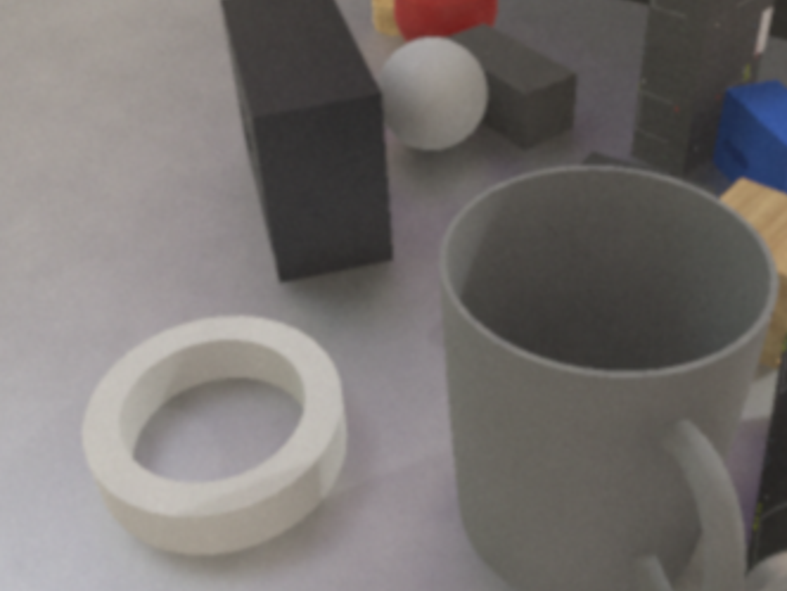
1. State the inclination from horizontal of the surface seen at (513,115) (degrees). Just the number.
90
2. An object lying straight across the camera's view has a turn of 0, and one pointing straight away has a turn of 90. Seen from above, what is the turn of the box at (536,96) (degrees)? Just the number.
56
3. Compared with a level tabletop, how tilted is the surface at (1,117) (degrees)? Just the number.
0
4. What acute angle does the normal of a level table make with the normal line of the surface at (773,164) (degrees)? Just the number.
90
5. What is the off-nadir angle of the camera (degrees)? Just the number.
48
